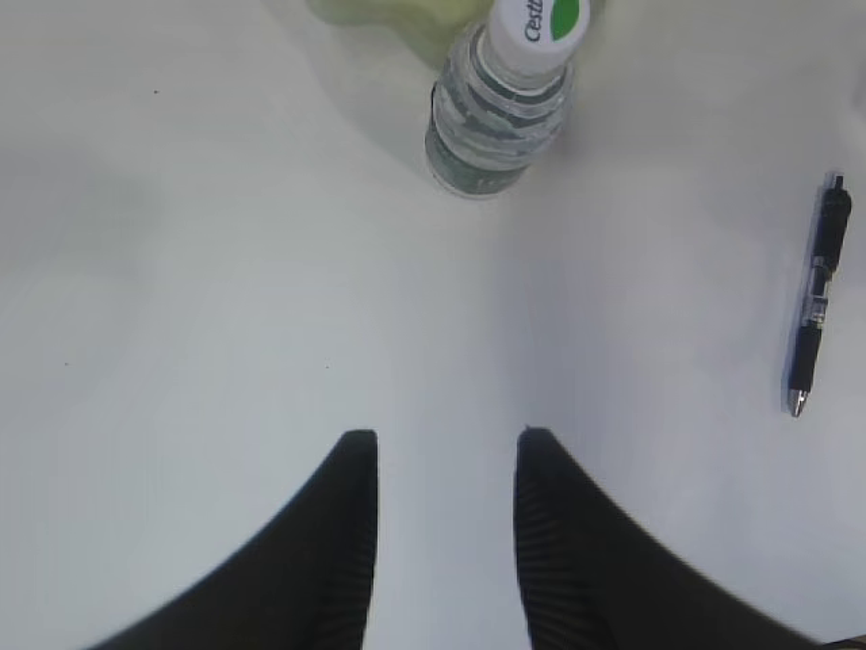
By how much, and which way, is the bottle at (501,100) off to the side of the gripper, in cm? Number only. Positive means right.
2.3
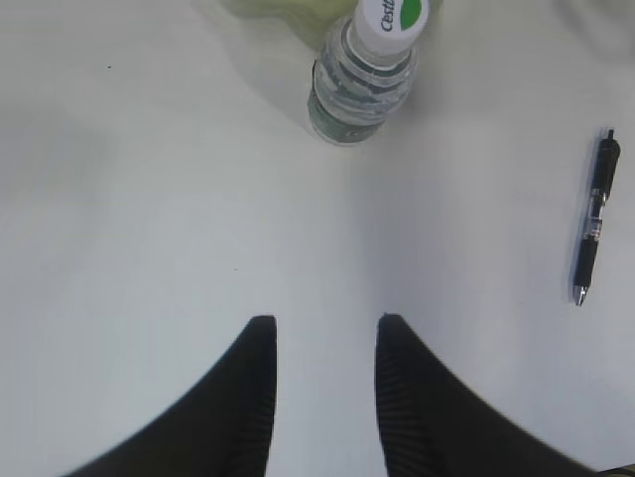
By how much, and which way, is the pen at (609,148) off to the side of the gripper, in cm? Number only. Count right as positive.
23.6
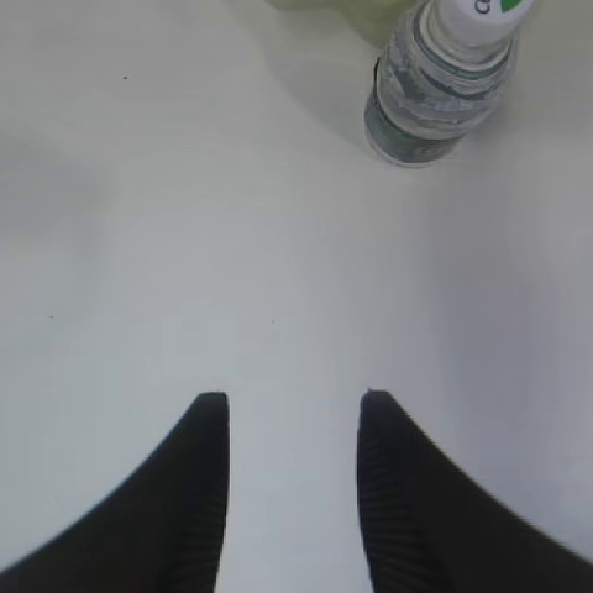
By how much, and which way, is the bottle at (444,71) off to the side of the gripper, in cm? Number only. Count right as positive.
6.3
